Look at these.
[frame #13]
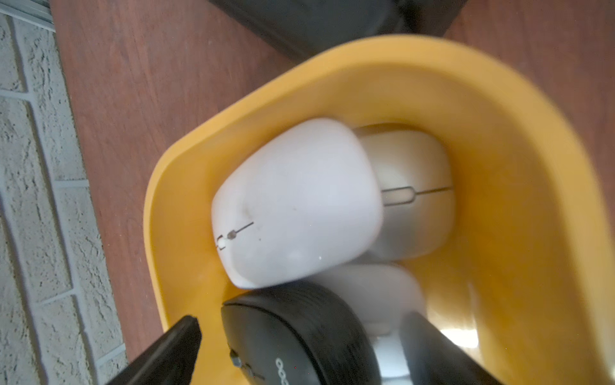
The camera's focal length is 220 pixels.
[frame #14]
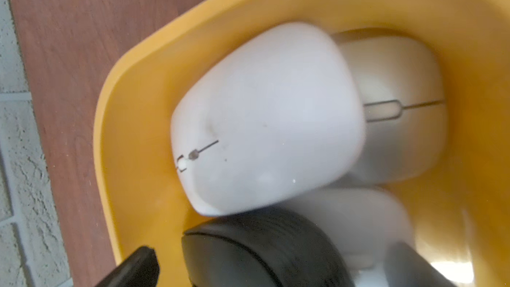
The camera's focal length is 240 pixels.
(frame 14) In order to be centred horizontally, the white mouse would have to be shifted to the left.
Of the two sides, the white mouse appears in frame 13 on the right.
